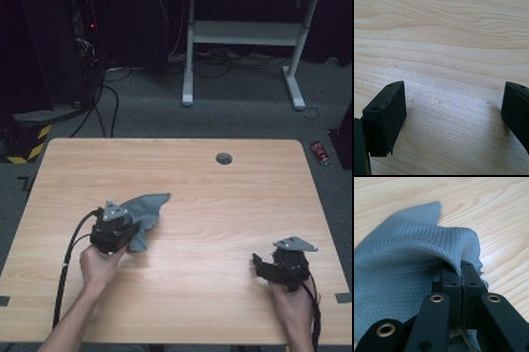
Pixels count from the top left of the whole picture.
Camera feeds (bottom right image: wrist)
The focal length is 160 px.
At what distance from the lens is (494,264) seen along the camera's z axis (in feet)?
0.609

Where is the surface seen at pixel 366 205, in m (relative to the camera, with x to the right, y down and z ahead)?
(-0.107, -0.083, 0.223)

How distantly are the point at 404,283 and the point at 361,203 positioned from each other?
0.158m

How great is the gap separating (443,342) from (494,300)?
0.034m

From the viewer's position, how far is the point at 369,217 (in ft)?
0.691

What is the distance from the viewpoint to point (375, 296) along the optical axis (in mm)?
136

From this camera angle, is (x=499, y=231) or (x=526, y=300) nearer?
(x=526, y=300)

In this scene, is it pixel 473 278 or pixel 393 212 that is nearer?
pixel 473 278

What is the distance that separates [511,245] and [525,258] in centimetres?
2.3

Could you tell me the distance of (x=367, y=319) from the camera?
0.401 ft

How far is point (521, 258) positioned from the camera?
195mm

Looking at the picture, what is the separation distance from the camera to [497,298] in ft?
0.242

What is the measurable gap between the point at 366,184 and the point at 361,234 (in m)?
0.112

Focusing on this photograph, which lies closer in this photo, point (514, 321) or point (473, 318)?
point (514, 321)

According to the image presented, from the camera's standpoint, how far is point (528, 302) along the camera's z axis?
0.162 meters

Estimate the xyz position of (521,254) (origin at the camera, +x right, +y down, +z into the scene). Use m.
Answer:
(0.101, -0.012, 0.198)

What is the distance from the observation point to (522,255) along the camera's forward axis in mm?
197

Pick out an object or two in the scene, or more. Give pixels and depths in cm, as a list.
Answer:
- cloth (398, 286): 13.8 cm
